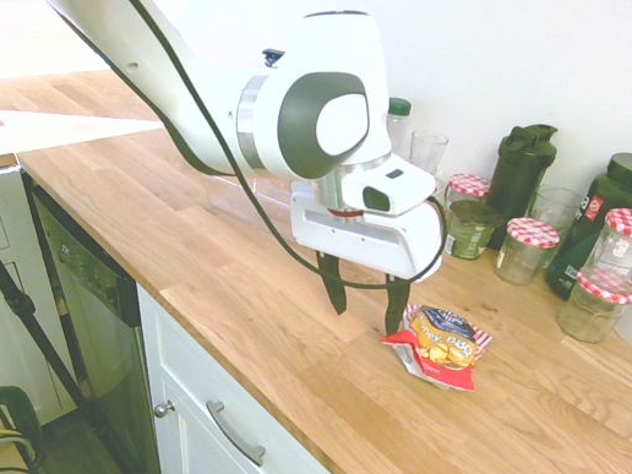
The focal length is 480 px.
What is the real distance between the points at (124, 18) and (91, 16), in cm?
3.7
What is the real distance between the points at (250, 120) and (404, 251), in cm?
20.2
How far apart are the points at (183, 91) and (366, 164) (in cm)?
18.2
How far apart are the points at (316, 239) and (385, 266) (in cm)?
10.5
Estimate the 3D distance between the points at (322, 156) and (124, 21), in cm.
17.4
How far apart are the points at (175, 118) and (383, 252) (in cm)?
24.4
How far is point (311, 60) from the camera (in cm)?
39.5
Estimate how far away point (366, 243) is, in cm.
52.7
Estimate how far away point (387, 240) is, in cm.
50.4
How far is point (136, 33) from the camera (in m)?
0.367
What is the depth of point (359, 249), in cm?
54.0
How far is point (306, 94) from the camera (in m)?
0.373
